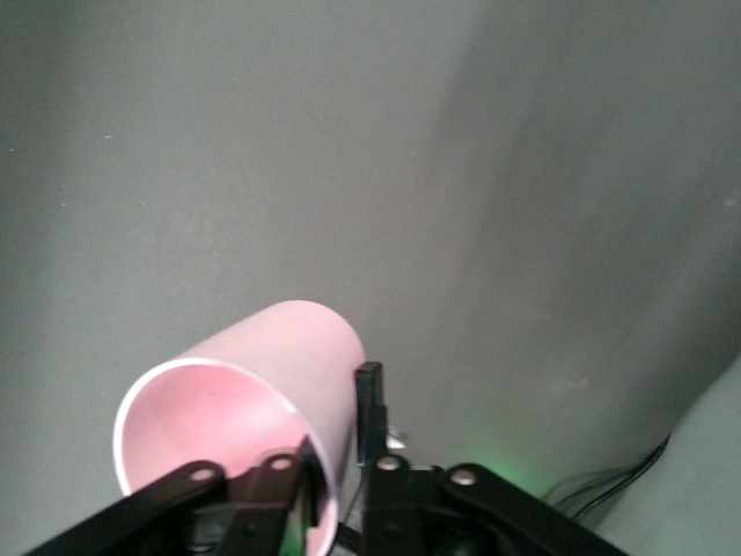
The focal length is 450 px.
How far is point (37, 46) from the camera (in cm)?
46.5
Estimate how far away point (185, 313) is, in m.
0.590
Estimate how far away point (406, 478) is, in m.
0.113
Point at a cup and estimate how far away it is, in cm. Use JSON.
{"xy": [249, 394], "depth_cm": 18.7}
